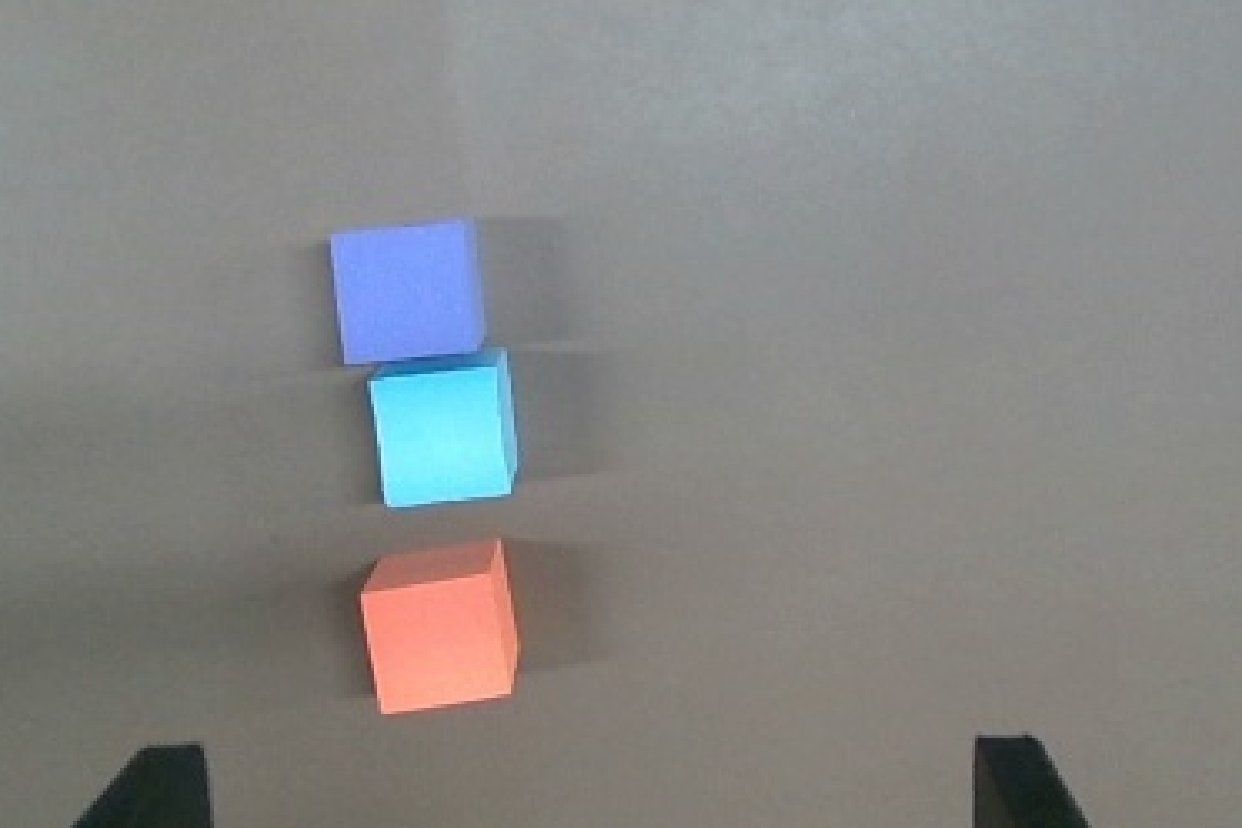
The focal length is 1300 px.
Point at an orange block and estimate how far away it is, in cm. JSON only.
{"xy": [442, 626], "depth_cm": 60.8}
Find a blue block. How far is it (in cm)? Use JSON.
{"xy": [442, 429], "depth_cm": 59.3}
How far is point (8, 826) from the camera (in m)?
0.67
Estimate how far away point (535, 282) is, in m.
0.65
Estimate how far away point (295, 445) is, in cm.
65.3
